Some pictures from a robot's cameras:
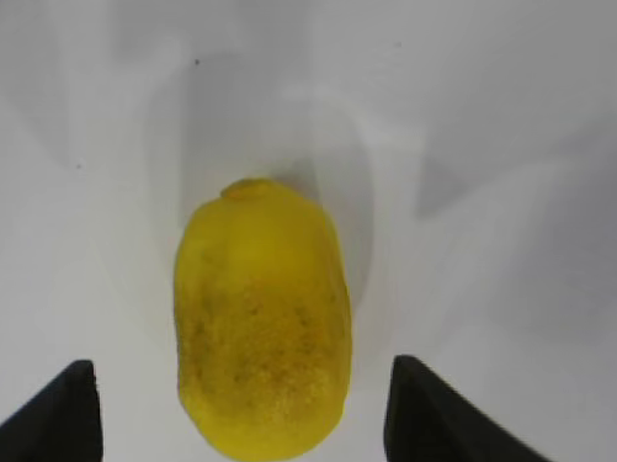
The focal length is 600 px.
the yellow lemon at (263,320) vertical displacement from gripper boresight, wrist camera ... Up: 1.3 cm.
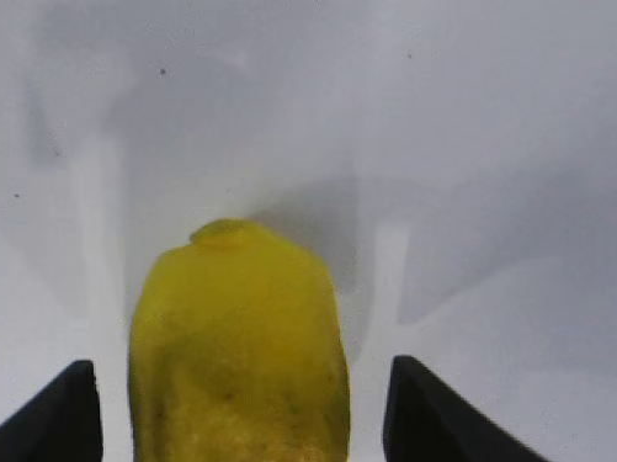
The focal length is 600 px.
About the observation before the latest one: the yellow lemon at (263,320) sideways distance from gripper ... Right: 0.5 cm.
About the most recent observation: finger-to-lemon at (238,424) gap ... 2.3 cm.
